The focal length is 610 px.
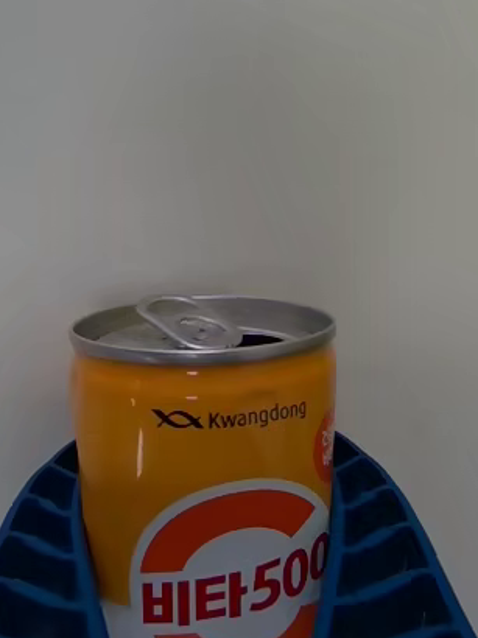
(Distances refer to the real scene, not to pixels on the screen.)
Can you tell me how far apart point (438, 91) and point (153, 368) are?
0.118 metres

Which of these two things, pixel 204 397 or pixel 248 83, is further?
pixel 248 83

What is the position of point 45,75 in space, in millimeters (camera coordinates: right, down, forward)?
(-43, -54, 129)

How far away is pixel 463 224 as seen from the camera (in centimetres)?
17.6

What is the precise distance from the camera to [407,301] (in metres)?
0.174

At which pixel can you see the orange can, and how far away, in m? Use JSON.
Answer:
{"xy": [214, 506], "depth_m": 0.104}

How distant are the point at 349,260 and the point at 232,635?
0.094 metres

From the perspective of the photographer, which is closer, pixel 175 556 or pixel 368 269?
pixel 175 556

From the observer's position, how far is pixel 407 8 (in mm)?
158

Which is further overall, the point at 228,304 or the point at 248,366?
the point at 228,304

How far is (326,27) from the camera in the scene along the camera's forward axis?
0.494 ft

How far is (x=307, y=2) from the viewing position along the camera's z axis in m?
0.148

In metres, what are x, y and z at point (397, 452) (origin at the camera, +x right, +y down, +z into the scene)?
(0.045, 0.038, 0.181)

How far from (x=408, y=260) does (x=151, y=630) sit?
0.112 metres

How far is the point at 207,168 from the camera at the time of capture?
146mm

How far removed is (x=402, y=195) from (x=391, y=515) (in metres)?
0.086

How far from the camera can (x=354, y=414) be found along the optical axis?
0.174 m

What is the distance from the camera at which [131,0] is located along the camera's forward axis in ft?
0.435
